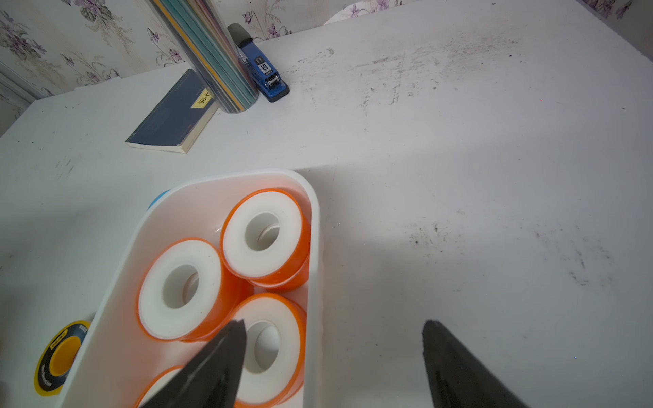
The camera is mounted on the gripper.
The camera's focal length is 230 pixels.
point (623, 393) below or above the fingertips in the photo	below
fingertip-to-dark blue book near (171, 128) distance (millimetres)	400
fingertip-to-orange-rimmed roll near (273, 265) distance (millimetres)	84
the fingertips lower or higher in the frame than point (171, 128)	lower
